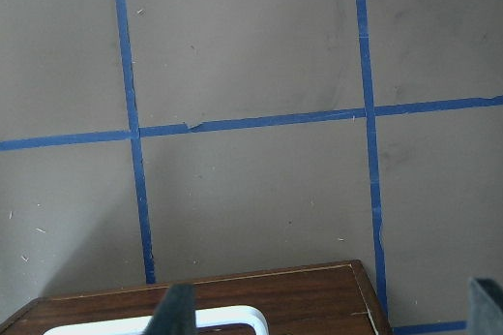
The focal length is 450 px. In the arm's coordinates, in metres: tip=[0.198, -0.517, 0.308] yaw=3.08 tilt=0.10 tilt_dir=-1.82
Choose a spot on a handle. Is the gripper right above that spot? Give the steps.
Handle: at (225, 317)
Spot straight below the gripper: (304, 180)
Error right in the picture: about -0.062 m
Error up in the picture: about -0.077 m
Picture right, in the arm's axes = (cos(yaw), sin(yaw)) = (cos(3.08), sin(3.08)) = (-0.998, 0.062)
Picture up, in the arm's axes = (-sin(yaw), cos(yaw)) = (-0.062, -0.998)
Move = error right * picture right + error up * picture up = -0.062 * (-0.998, 0.062) + (-0.077) * (-0.062, -0.998) = (0.067, 0.073) m
Target = tip + move = (0.198, -0.517) + (0.067, 0.073) = (0.265, -0.444) m
Length of the move = sqrt(0.067^2 + 0.073^2) = 0.099 m
Lined up (within 0.02 m)? 0.099 >= 0.02, so no
